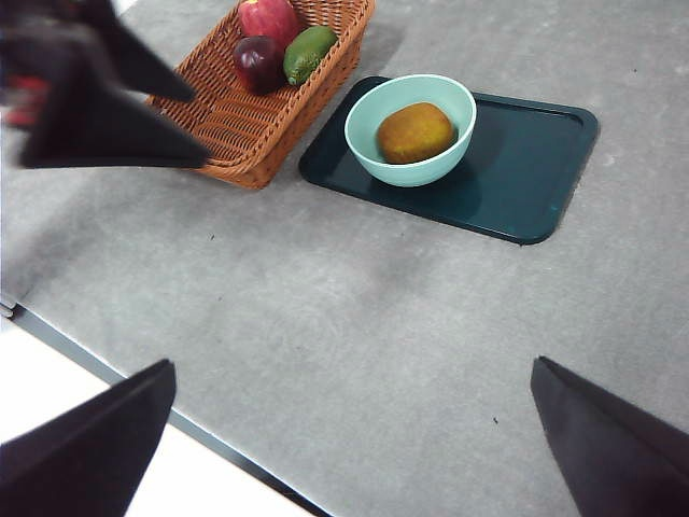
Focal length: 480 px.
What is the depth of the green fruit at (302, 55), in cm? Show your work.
True size ≈ 7.4 cm
Opposite edges: (286, 76), (326, 27)
Size in pixels = √((326 − 286)² + (76 − 27)²) = 63 px
Depth = focal length × true size / size in pixels = 480 × 7.4 / 63 = 56.4 cm
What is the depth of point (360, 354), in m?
0.391
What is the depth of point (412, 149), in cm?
44.9
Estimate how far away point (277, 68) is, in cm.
55.6
